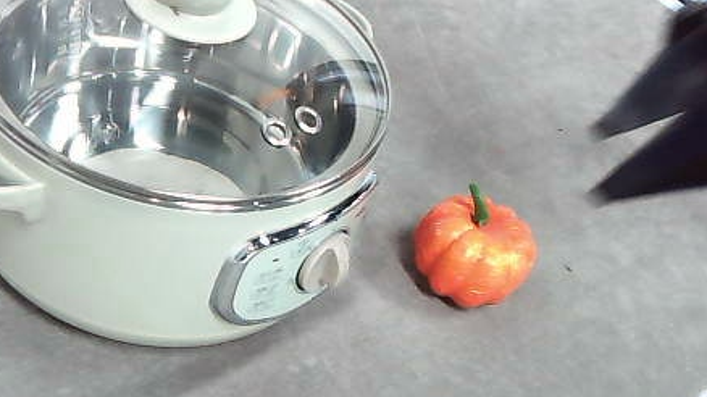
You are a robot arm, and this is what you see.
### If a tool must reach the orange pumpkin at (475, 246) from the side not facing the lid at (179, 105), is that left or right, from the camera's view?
Right

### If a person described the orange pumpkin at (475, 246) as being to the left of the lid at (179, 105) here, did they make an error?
Yes

